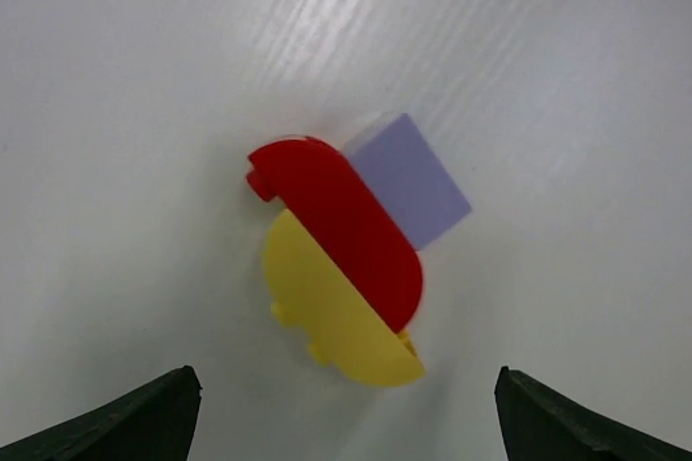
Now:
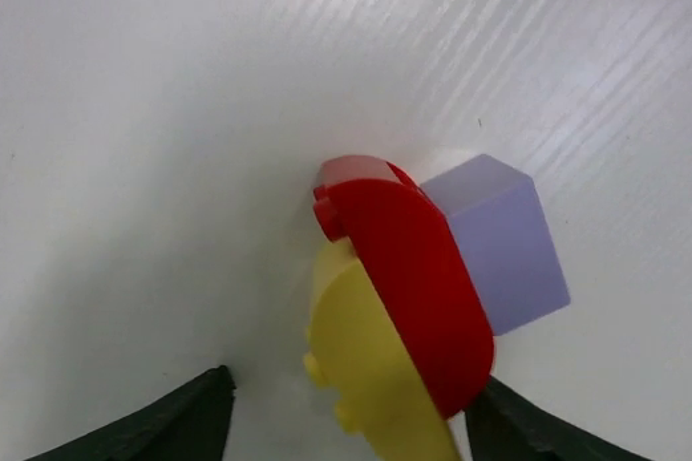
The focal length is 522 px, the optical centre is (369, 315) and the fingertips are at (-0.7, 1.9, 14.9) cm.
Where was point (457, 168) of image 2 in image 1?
[366, 127]
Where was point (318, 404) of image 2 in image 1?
[297, 354]
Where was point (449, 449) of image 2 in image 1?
[411, 361]
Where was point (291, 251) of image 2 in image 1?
[247, 226]
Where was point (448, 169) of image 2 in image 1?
[359, 130]
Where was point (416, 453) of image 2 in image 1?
[379, 369]
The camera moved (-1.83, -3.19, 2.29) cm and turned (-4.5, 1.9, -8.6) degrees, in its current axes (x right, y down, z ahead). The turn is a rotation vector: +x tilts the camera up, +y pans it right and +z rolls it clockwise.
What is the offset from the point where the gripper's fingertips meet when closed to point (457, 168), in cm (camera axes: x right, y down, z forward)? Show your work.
In image 1: (366, 127)
Lens distortion: small
Corrected for the turn = (366, 127) rotated by (4.5, -1.9, 8.6) degrees = (381, 80)
Parallax in y = 80 − 168 = -88 px
Pixels from centre = 80 − 315 = -235 px
Depth = (focal length × move down − pixels from centre × move ahead) ÷ parallax = (522 × (-3.19) − (-235) × 2.29) ÷ (-88) = (-1665.18 − (-538.15)) ÷ (-88) = -1127.03 ÷ (-88) = 12.8 cm
Right of the camera = (x − centre x) × depth ÷ focal length = (457 − 369) × 12.8 ÷ 522 = 2.2 cm
Down from the camera = (y − centre y) × depth ÷ focal length = (168 − 315) × 12.8 ÷ 522 = -3.6 cm
From the fingertips = (right, down, depth) − fingertips = (2.2, -3.6, 12.8) − (-0.7, 1.9, 14.9) = (2.9, -5.5, -2.1) cm
Would closing now pinch that exact spot? no
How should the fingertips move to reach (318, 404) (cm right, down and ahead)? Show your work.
In image 1: (297, 354)
Lens distortion: small
Corrected for the turn = (297, 354) rotated by (4.5, -1.9, 8.6) degrees = (278, 301)
Parallax in y = 301 − 404 = -103 px
Pixels from centre = 301 − 315 = -14 px
Depth = (focal length × move down − pixels from centre × move ahead) ÷ parallax = (522 × (-3.19) − (-14) × 2.29) ÷ (-103) = (-1665.18 − (-32.06)) ÷ (-103) = -1633.12 ÷ (-103) = 15.9 cm
Right of the camera = (x − centre x) × depth ÷ focal length = (318 − 369) × 15.9 ÷ 522 = -1.6 cm
Down from the camera = (y − centre y) × depth ÷ focal length = (404 − 315) × 15.9 ÷ 522 = 2.7 cm
From the fingertips = (right, down, depth) − fingertips = (-1.6, 2.7, 15.9) − (-0.7, 1.9, 14.9) = (-0.9, 0.8, 1.0) cm
Would closing now pinch that exact spot? maybe
